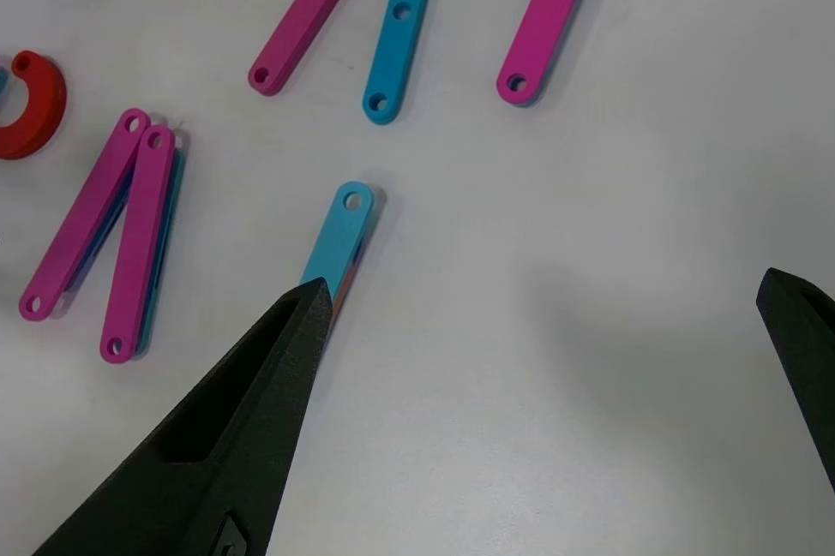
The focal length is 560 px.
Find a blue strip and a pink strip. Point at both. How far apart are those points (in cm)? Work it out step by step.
Blue strip: at (336, 250), depth ≈ 26.6 cm
Pink strip: at (69, 246), depth ≈ 30.1 cm
Offset in the image plane ≈ 15.7 cm
Depth offset = 30.1 - 26.6 = 3.5 cm
Total distance = √(offset in the image plane² + depth offset²) = √(15.7² + 3.5²) = 16.1 cm
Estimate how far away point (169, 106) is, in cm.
31.6
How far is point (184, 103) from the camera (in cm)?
31.4
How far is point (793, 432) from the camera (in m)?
0.224
